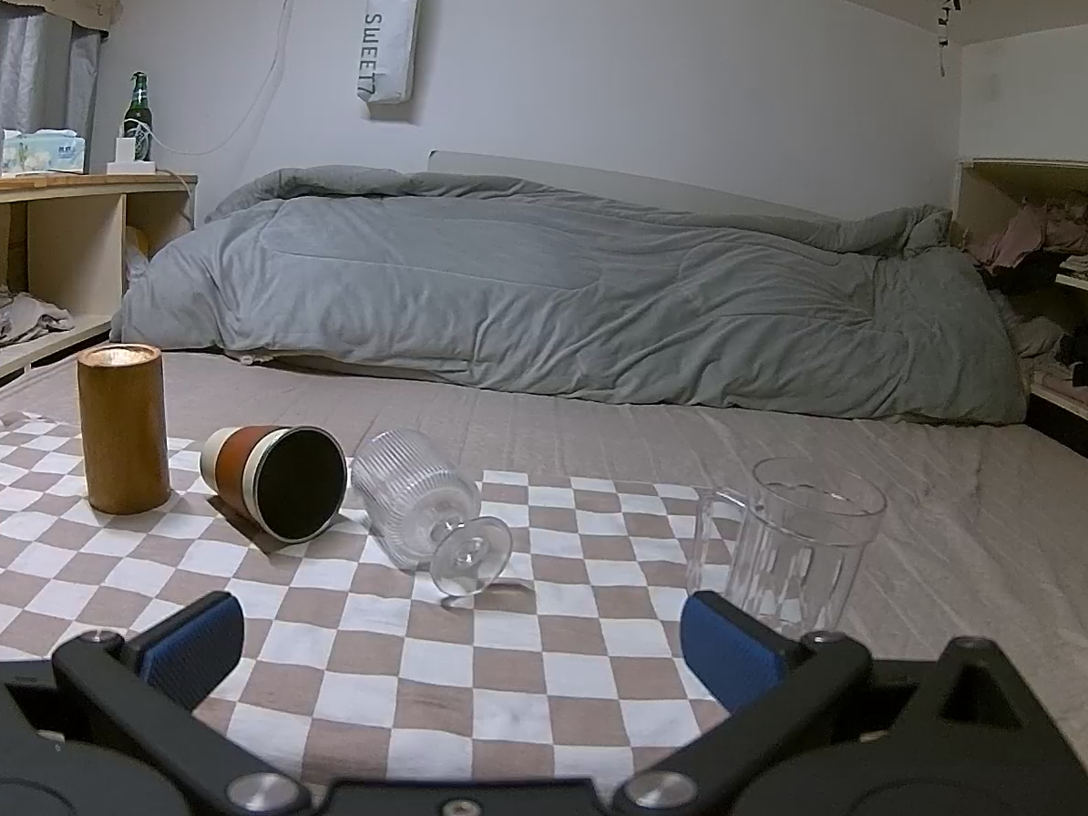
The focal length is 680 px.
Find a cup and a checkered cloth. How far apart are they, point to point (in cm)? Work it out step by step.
Cup: pixel (282, 477), depth ≈ 47.3 cm
Checkered cloth: pixel (556, 674), depth ≈ 36.0 cm
Gap in the image plane ≈ 20.8 cm
Depth gap = 47.3 − 36.0 = 11.3 cm
Distance = √(gap in the image plane² + depth gap²) = √(20.8² + 11.3²) = 23.7 cm
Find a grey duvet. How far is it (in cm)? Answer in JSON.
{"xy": [465, 279], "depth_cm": 118.0}
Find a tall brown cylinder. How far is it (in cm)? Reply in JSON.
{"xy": [121, 377], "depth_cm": 44.7}
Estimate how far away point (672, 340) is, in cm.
117.8
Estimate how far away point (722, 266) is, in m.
1.276
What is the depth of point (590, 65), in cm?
135.6
